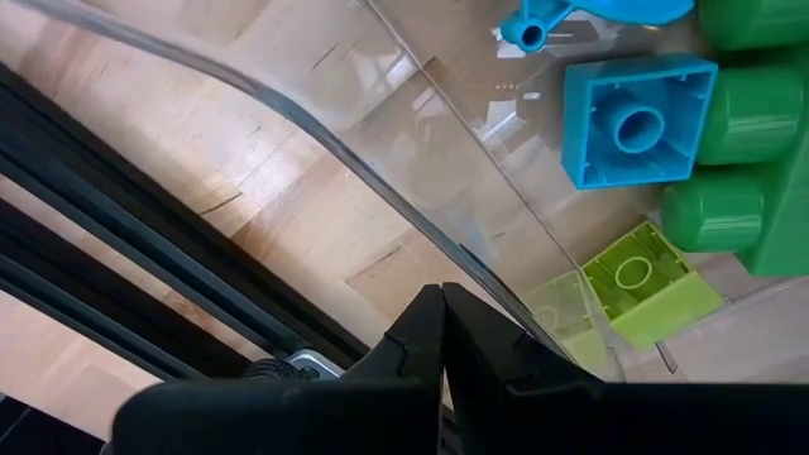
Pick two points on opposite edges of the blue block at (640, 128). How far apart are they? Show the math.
True size: about 3.7 cm
Opposite edges: (634, 59), (645, 183)
Apparent size = sqrt((645 - 634)^2 + (183 - 59)^2) = 124 px
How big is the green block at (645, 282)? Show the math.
True size: about 4.2 cm
Opposite edges: (616, 241), (679, 330)
Apparent size = sqrt((679 - 616)^2 + (330 - 241)^2) = 109 px
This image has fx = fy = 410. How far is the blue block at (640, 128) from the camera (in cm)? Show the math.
Distance from the camera = focal length * true size / apparent size = 410 * 3.7 / 124 = 12.2 cm
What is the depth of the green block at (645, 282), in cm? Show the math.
Distance from the camera = focal length * true size / apparent size = 410 * 4.2 / 109 = 15.8 cm
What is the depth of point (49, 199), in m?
0.150
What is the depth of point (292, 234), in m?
0.161
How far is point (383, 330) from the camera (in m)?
0.189
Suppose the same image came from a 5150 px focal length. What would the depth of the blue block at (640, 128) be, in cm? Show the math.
Distance from the camera = focal length * true size / apparent size = 5150 * 3.7 / 124 = 153.7 cm
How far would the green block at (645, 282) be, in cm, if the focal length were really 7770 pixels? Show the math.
Distance from the camera = focal length * true size / apparent size = 7770 * 4.2 / 109 = 299.4 cm
